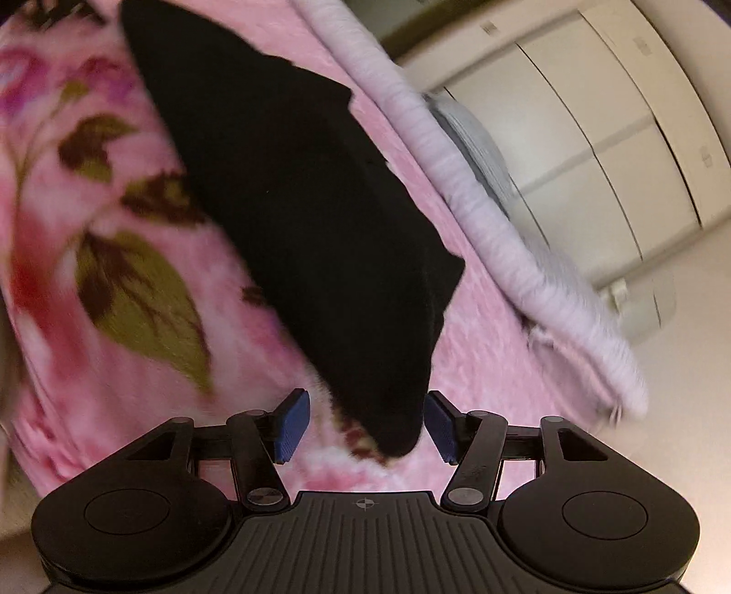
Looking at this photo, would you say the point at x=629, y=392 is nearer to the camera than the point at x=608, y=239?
yes
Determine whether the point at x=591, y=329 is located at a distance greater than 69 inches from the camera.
no
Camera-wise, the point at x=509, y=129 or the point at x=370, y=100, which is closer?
point at x=370, y=100
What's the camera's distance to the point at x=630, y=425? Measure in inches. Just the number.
31.4
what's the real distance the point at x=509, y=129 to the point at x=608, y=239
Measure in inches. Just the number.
39.4
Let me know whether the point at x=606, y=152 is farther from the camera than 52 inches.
yes
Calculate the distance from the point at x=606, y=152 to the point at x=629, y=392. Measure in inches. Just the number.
70.8
